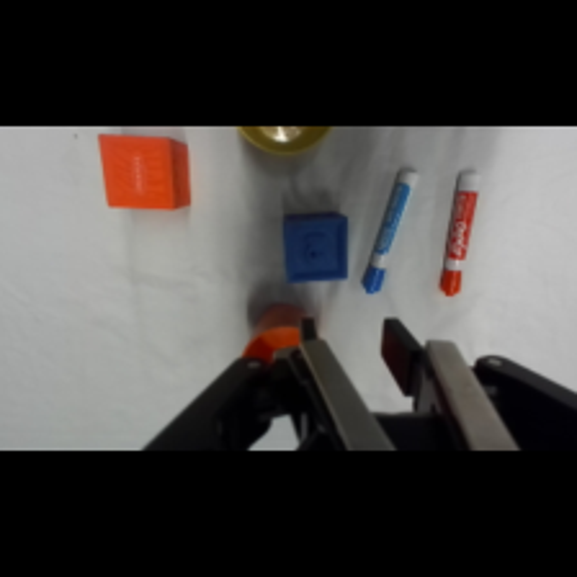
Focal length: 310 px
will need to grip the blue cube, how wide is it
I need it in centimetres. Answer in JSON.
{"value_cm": 5.4}
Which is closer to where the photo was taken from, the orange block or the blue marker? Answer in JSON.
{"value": "orange block"}
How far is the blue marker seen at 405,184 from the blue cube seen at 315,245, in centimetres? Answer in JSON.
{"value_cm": 11.1}
